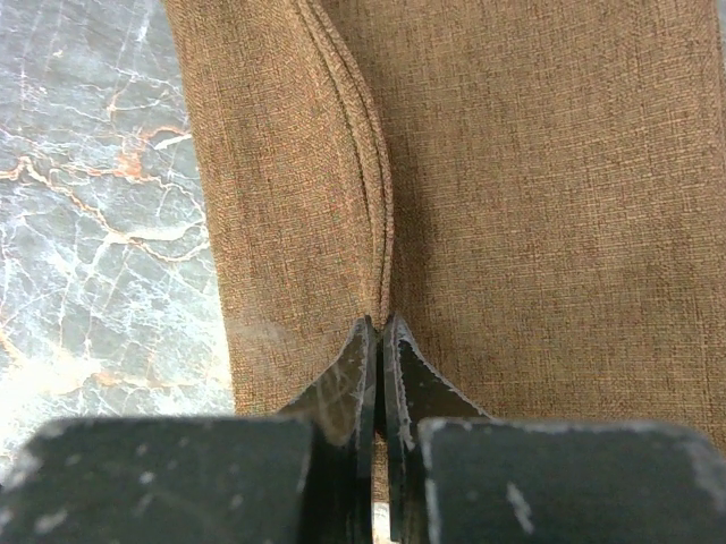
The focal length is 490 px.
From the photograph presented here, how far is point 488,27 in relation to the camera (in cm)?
15.2

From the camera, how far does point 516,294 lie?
5.91 inches

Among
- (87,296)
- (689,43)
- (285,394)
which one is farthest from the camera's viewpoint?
(87,296)

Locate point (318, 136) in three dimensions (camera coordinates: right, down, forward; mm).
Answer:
(-15, -45, 162)

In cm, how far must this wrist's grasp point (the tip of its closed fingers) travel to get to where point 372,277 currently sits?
1.6

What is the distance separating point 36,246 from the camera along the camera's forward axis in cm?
19.6

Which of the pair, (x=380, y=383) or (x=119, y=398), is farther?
(x=119, y=398)

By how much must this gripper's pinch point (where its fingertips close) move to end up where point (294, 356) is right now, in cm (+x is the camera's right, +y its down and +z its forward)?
(-2.9, 1.2, 2.0)

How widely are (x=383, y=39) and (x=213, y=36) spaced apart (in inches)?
2.40

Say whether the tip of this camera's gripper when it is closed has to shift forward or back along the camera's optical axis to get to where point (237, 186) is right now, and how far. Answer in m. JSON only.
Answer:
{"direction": "forward", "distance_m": 0.023}

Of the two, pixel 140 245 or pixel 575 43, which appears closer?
pixel 575 43

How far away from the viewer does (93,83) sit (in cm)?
19.0

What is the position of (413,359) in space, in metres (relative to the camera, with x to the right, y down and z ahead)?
(0.011, 0.019, 0.107)

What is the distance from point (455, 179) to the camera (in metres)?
0.154

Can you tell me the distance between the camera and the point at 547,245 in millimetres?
147

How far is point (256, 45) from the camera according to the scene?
0.555 ft

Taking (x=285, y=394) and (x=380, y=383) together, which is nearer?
(x=380, y=383)

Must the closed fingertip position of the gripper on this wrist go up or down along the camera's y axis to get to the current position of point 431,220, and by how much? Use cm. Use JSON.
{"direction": "up", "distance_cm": 3.4}

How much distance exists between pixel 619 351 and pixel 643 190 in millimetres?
48

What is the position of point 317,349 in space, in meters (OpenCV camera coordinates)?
(-0.015, 0.026, 0.166)

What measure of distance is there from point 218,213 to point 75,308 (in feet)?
0.233

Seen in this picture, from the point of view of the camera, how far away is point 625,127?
14.1 centimetres

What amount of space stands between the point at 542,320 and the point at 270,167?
10.2 centimetres

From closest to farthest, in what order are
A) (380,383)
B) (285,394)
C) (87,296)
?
(380,383) < (285,394) < (87,296)

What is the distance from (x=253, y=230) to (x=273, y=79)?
0.051m

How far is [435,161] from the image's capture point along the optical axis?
156 mm

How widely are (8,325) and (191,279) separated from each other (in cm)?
8.1
